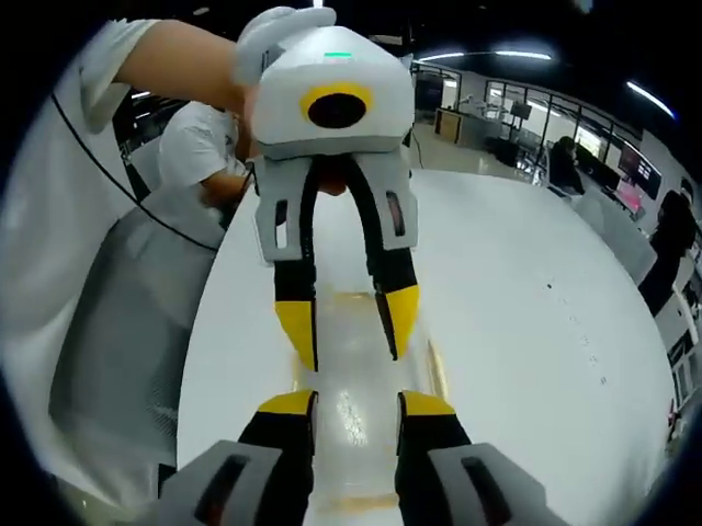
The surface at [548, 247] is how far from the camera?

38.8 cm

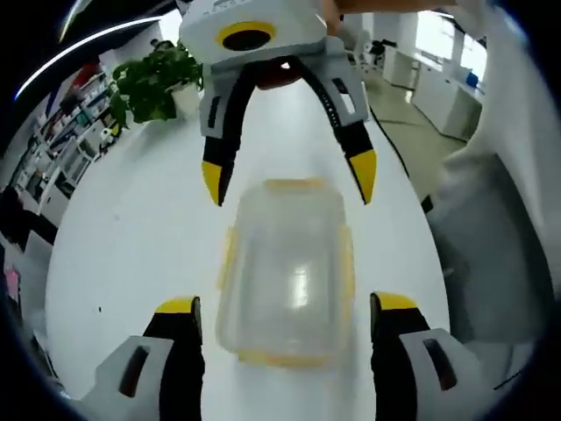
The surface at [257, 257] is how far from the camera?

23.1 cm

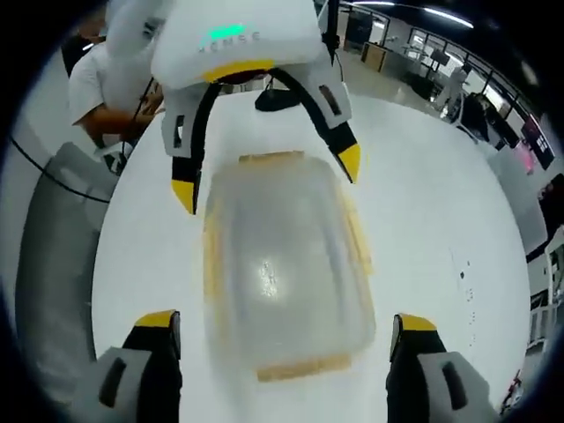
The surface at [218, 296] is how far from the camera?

17.5 cm

